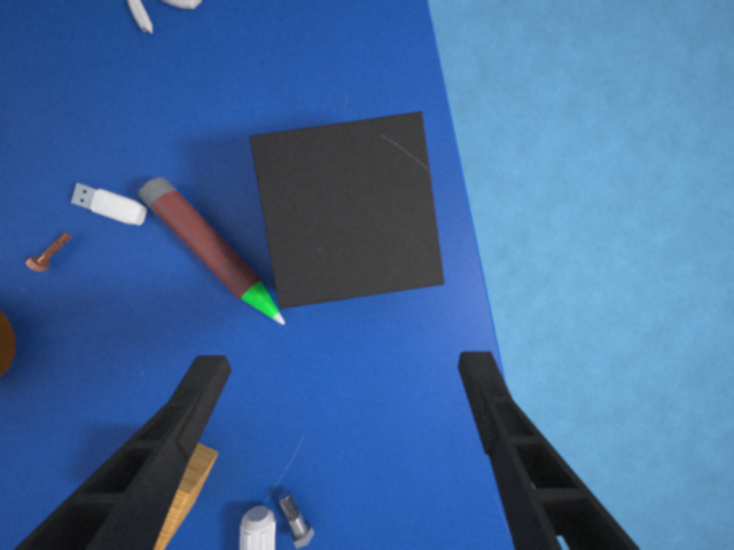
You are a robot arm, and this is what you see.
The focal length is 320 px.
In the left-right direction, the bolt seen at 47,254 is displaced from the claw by 0.18 metres to the left.
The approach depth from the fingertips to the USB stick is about 0.10 metres.
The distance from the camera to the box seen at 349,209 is 0.14 metres.
